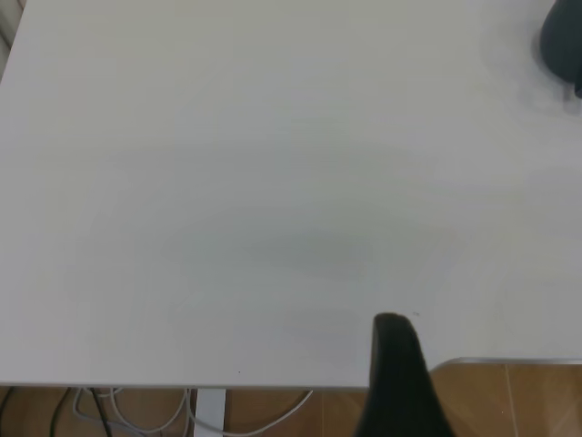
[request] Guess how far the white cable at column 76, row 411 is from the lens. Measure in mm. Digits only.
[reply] 1255
